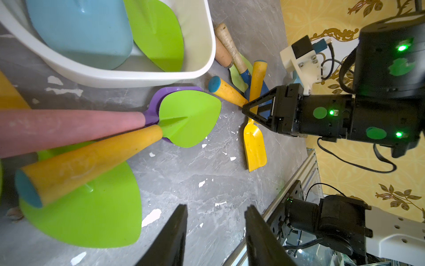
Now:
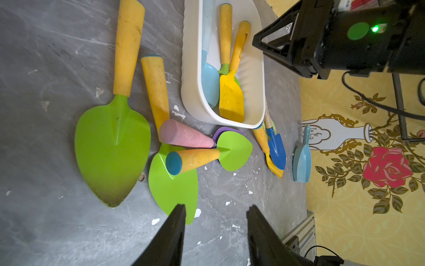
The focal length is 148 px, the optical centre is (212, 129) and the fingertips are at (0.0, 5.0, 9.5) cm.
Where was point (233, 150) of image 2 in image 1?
[192, 116]
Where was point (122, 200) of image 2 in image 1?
out of view
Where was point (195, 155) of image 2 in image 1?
[86, 156]
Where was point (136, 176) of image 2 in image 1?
out of view
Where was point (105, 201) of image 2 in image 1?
out of view
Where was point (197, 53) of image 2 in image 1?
out of view
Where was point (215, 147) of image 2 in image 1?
[155, 123]
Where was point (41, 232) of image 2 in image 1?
out of view
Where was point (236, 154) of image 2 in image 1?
[197, 120]
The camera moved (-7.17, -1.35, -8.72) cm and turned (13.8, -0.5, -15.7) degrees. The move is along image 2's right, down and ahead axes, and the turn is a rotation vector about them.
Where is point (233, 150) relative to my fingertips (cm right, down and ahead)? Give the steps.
Same point in image 1: (192, 116)
Lens distortion: small
Without the rotation = (192, 116) rotated by (-13.8, 0.5, 15.7) degrees = (193, 147)
Shift in x = 193 - 233 = -40 px
Pixels from centre = 193 - 212 = -19 px
Depth = (focal length × move right - pixels from centre × move ahead) / shift = (148 × (-7.17) - (-19) × (-8.72)) / (-40) = (-1061.16 - 165.68) / (-40) = -1226.84 / (-40) = 30.7 cm
Right of the camera ≈ 4.3 cm
Down from the camera ≈ 4.1 cm
From the fingertips = (right, down, depth) - fingertips = (4.3, 4.1, 30.7) - (0.0, 5.0, 9.5) = (4.3, -0.9, 21.2) cm
Would closing now pinch that exact spot? no
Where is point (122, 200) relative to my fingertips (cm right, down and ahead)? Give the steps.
Same point in image 1: out of view, so can't triangulate
Depth ≈ 16.0 cm
Right of the camera ≈ -9.8 cm
Down from the camera ≈ 7.2 cm
From the fingertips = (right, down, depth) - fingertips = (-9.8, 7.2, 16.0) - (0.0, 5.0, 9.5) = (-9.8, 2.2, 6.5) cm
Would closing now pinch that exact spot? no
